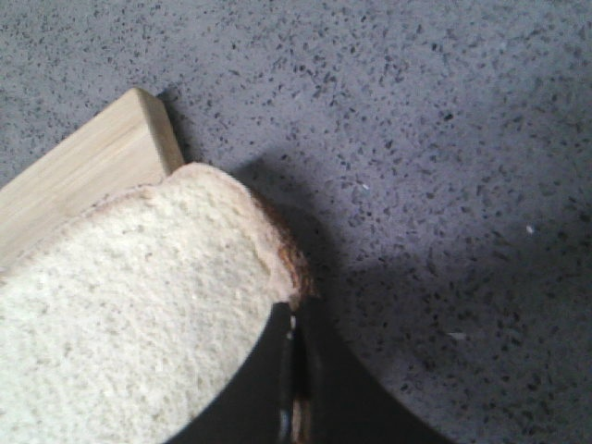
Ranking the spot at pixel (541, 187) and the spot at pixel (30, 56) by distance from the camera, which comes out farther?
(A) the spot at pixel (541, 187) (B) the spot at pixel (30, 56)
(B) the spot at pixel (30, 56)
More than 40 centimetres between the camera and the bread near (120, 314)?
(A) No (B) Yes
(A) No
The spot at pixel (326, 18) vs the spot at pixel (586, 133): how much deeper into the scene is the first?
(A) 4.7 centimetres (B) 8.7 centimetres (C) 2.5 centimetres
(A) 4.7 centimetres
